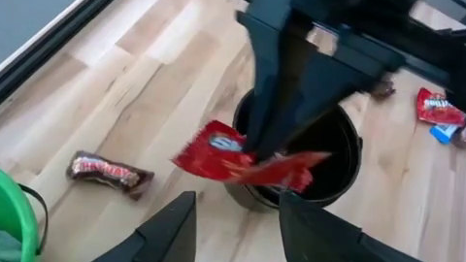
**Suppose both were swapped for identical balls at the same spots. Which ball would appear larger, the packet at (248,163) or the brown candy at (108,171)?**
The packet

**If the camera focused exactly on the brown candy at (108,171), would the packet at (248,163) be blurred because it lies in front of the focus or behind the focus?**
In front of the focus

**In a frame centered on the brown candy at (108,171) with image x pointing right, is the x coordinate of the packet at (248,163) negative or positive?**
Positive

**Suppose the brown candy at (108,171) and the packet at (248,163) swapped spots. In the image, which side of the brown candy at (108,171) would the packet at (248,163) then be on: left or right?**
Left

